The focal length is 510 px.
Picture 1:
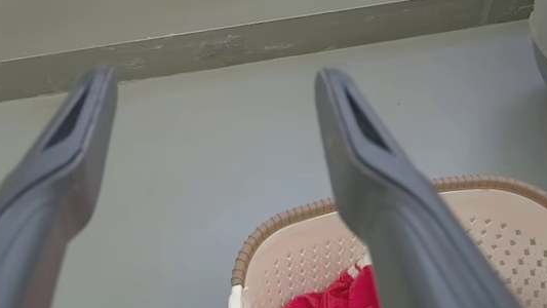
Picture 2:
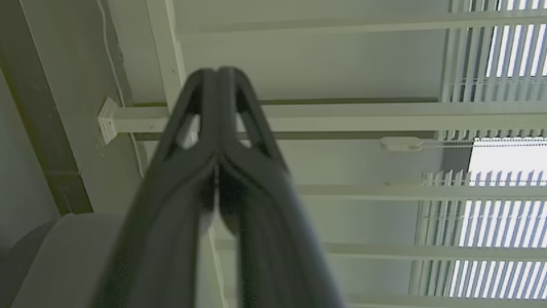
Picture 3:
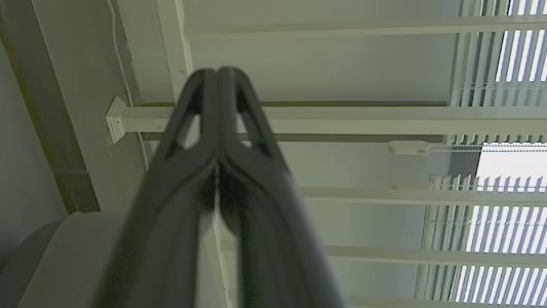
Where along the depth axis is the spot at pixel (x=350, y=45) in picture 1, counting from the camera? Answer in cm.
roughly 77.4 cm

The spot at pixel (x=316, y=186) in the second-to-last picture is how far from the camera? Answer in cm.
roughly 110.9 cm

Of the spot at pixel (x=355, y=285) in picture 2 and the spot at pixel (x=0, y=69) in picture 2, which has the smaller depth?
the spot at pixel (x=0, y=69) in picture 2

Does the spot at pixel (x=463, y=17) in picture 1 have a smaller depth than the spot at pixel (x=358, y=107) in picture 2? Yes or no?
yes

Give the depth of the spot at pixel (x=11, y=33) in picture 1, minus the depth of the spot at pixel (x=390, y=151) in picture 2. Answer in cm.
-36.6 cm

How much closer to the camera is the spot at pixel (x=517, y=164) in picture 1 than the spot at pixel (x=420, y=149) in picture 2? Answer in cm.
38.3 cm

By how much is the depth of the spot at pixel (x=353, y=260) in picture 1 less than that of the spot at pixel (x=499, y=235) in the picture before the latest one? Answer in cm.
68.0 cm

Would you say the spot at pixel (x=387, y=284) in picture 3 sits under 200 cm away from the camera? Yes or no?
yes

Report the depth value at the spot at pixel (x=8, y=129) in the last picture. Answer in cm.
roughly 73.9 cm

